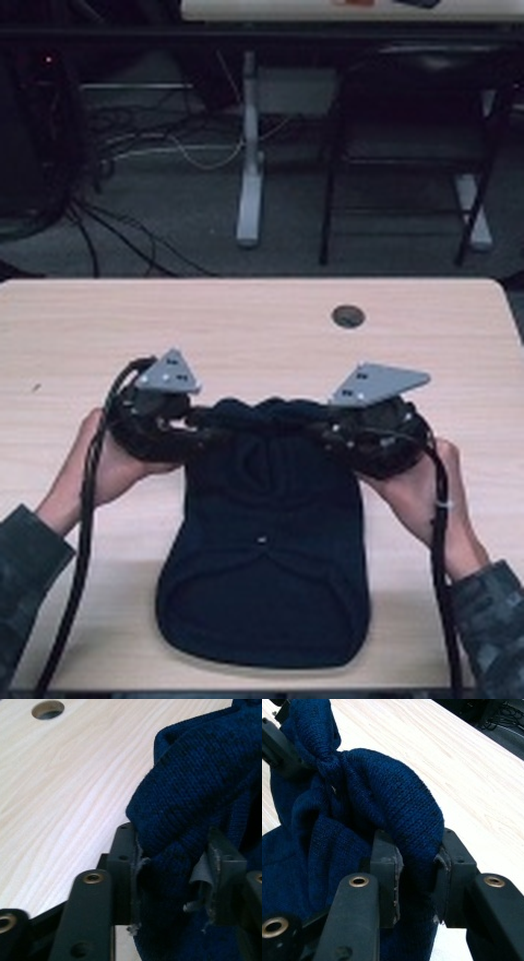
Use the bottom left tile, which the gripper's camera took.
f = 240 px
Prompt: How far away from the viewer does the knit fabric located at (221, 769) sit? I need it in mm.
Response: 82

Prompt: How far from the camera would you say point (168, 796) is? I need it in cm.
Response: 8.9

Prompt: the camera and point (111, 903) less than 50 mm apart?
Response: No

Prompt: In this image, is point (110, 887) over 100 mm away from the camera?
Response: No

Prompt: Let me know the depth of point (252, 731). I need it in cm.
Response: 9.3

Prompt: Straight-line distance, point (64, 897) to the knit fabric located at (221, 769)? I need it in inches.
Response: 7.4

